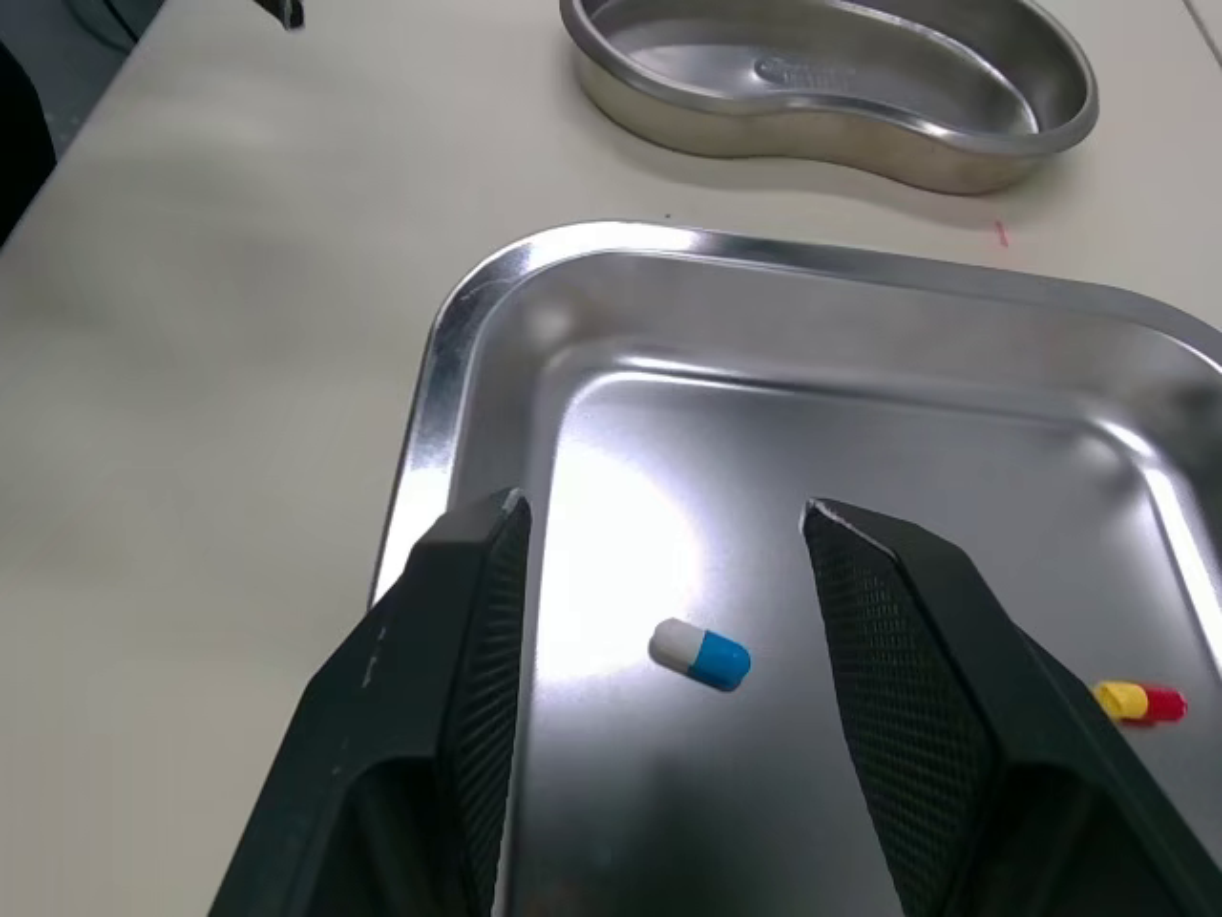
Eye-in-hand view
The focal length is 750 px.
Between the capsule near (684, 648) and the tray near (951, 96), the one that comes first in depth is the capsule.
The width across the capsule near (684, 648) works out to 1.0 centimeters.
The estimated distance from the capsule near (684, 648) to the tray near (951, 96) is 23.7 centimeters.
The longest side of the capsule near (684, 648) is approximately 2.1 centimeters.
